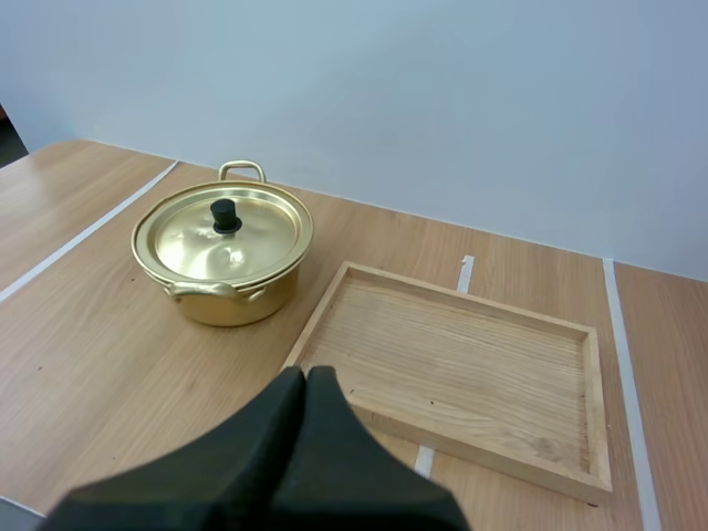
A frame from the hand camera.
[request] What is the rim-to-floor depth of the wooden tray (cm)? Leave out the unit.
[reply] 1.3
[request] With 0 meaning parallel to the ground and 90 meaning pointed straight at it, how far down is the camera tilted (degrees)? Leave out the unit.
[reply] 45
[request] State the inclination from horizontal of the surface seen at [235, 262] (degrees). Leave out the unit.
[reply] 3
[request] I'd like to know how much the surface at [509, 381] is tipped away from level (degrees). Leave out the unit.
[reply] 0
